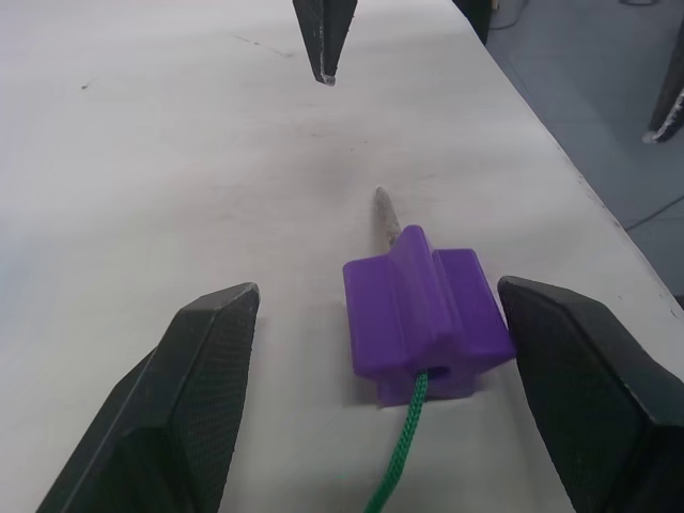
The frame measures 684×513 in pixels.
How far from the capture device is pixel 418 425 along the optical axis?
94mm

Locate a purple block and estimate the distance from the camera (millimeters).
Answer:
(424, 310), 79 millimeters

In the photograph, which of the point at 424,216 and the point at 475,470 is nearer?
the point at 475,470

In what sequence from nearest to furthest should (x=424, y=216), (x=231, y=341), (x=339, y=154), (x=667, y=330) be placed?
(x=231, y=341)
(x=667, y=330)
(x=424, y=216)
(x=339, y=154)

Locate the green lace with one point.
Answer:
(401, 455)

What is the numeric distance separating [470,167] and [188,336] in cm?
12.0

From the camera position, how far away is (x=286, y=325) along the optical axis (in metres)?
0.113

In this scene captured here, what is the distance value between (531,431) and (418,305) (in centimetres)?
4.1

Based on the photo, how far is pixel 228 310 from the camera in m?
0.082

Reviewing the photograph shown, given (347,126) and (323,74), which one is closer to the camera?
(323,74)

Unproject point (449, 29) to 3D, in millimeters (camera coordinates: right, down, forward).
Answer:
(62, -129, 238)

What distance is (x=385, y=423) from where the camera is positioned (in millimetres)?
95

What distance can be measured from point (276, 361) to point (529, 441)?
0.061 metres

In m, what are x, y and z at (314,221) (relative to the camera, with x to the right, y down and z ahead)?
(-0.009, -0.011, 0.138)

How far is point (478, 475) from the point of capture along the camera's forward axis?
86mm

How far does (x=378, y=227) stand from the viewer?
0.444 feet

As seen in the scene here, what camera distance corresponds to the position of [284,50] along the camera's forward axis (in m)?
0.227

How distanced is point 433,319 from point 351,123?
121 mm

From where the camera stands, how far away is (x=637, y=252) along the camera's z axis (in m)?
0.125
